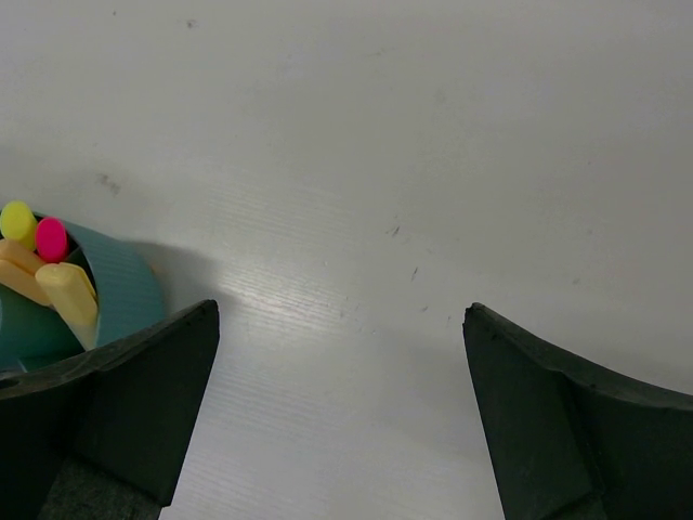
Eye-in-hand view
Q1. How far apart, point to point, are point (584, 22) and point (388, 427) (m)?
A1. 0.366

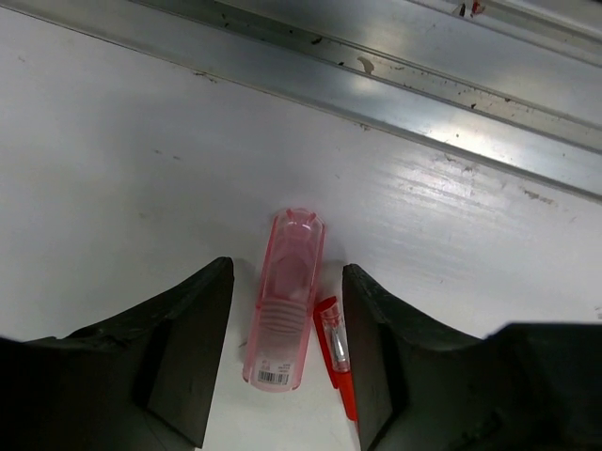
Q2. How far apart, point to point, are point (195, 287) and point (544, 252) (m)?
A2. 0.140

